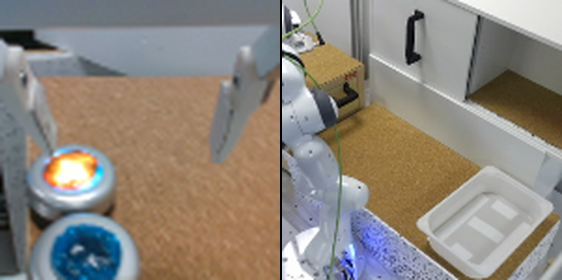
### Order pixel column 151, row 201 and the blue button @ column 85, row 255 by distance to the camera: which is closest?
The blue button @ column 85, row 255, I think.

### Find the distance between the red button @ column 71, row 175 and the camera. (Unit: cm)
The red button @ column 71, row 175 sits about 26.1 centimeters away.

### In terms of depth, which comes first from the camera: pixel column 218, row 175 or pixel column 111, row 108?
Pixel column 218, row 175 is closer to the camera.

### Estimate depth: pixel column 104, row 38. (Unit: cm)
Looks like 87.7 centimeters.

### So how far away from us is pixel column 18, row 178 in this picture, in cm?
Close to 118.3 centimeters.

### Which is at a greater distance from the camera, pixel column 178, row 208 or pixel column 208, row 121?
Pixel column 208, row 121.

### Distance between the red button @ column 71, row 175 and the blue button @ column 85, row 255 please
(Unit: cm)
Approximately 6.8 centimeters.

